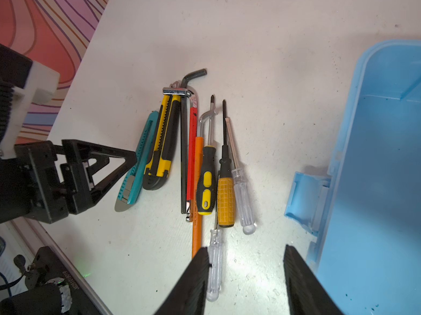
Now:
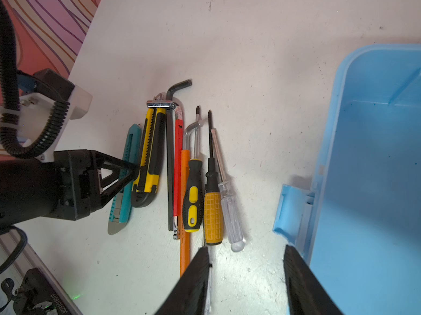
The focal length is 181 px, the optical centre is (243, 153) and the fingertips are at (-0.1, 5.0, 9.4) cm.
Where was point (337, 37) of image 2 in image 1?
[353, 33]
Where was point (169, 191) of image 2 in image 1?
[182, 176]
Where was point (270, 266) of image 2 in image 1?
[280, 249]
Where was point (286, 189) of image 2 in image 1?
[299, 176]
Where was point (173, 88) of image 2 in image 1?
[188, 77]
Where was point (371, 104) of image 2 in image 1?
[383, 99]
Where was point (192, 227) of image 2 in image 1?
[206, 210]
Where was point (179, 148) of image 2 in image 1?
[193, 135]
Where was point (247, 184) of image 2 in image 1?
[259, 172]
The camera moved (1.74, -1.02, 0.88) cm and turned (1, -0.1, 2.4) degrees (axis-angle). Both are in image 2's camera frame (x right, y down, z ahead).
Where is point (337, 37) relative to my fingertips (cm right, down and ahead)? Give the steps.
Match in image 1: (353, 33)
Lens distortion: small
Corrected for the turn = (353, 33) rotated by (-1, 0.1, -2.4) degrees = (347, 33)
Parallax in x = 347 − 337 = 10 px
Pixels from centre = 347 − 243 = 104 px
Depth = (focal length × move right − pixels from centre × move ahead) / parallax = (181 × 1.74 − 104 × 0.88) / 10 = (314.94 − 91.52) / 10 = 223.42 / 10 = 22.3 cm
Right of the camera ≈ 11.6 cm
Down from the camera ≈ -13.4 cm
From the fingertips = (right, down, depth) − fingertips = (11.6, -13.4, 22.3) − (-0.1, 5.0, 9.4) = (11.7, -18.4, 12.9) cm
Between the fingers? no
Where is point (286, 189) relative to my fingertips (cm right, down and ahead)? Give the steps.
Match in image 1: (299, 176)
Lens distortion: small
Corrected for the turn = (299, 176) rotated by (-1, 0.1, -2.4) degrees = (300, 177)
Parallax in x = 300 − 286 = 14 px
Pixels from centre = 300 − 243 = 57 px
Depth = (focal length × move right − pixels from centre × move ahead) / parallax = (181 × 1.74 − 57 × 0.88) / 14 = (314.94 − 50.16) / 14 = 264.78 / 14 = 18.9 cm
Right of the camera ≈ 4.5 cm
Down from the camera ≈ 3.5 cm
From the fingertips = (right, down, depth) − fingertips = (4.5, 3.5, 18.9) − (-0.1, 5.0, 9.4) = (4.6, -1.5, 9.5) cm
Between the fingers? no
